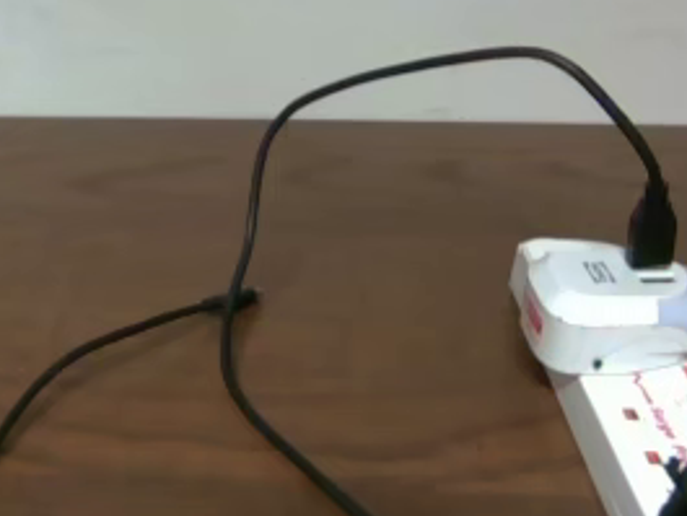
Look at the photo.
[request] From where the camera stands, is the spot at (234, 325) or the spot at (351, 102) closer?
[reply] the spot at (234, 325)
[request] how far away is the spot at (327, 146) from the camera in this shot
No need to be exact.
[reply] about 57 cm
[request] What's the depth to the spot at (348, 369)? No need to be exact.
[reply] about 37 cm
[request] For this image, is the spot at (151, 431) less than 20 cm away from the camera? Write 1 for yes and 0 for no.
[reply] 0
